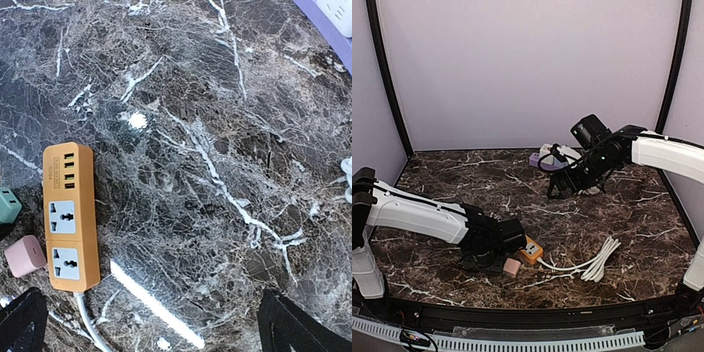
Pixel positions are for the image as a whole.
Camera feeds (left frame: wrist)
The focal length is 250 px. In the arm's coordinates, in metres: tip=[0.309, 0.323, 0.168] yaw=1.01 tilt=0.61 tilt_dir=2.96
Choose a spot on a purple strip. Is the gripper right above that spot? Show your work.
Purple strip: pixel (337, 48)
Going straight down, the gripper lands at: (193, 247)
Gap right in the image: about 0.179 m
Gap up in the image: about 0.209 m
Image right, in the arm's axes = (cos(yaw), sin(yaw)) = (cos(1.01), sin(1.01)) = (0.532, 0.847)
Image up, in the arm's axes = (-sin(yaw), cos(yaw)) = (-0.847, 0.532)
Move = gap right * image right + gap up * image up = 0.179 * (0.532, 0.847) + 0.209 * (-0.847, 0.532) = (-0.082, 0.263) m
New position = tip + move = (0.309, 0.323) + (-0.082, 0.263) = (0.227, 0.586) m
Distance to move = sqrt((-0.082)^2 + 0.263^2) = 0.275 m
Lined up (within 0.02 m)? 0.275 >= 0.02, so no
